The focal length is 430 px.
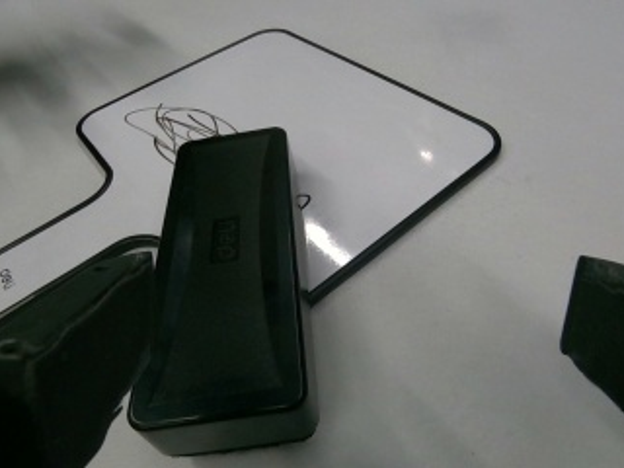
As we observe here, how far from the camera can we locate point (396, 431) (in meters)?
0.13

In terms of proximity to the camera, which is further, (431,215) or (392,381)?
(431,215)

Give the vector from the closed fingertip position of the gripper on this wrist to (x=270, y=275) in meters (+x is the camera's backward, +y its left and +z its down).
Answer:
(-0.023, 0.023, 0.007)

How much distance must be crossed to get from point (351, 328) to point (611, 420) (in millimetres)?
83

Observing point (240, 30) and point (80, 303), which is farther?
point (240, 30)

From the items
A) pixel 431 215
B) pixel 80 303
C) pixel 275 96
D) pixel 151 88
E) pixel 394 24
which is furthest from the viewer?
pixel 394 24

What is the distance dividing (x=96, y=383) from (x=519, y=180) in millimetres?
185

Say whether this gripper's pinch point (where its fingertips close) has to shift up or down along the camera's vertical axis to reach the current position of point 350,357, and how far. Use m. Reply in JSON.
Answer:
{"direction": "down", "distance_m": 0.037}

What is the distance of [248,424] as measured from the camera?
0.11 m

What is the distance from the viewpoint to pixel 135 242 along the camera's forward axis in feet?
0.63

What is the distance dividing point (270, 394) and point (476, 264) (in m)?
0.10

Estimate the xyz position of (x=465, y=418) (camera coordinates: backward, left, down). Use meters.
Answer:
(-0.130, -0.047, 0.057)

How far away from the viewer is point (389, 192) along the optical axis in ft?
0.63

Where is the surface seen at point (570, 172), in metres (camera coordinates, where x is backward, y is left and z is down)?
(-0.191, -0.118, -0.028)

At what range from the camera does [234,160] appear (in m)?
0.18

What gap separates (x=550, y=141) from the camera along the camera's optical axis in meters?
0.21

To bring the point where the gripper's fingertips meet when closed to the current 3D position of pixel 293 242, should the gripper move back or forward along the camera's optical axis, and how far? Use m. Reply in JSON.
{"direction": "forward", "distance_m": 0.032}

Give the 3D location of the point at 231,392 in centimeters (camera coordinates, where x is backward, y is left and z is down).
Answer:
(-11.3, 2.2, 4.3)

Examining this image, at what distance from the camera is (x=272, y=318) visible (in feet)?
0.41

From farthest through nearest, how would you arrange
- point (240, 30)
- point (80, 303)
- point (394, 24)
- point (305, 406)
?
1. point (240, 30)
2. point (394, 24)
3. point (305, 406)
4. point (80, 303)

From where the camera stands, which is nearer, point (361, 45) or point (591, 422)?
point (591, 422)

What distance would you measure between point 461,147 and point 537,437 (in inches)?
5.21

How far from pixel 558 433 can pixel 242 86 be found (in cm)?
24.1

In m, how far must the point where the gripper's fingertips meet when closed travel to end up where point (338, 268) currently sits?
0.06

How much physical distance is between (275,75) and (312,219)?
0.13 m

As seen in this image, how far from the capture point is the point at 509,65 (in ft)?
0.83

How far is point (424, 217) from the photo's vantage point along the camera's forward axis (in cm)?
18.4
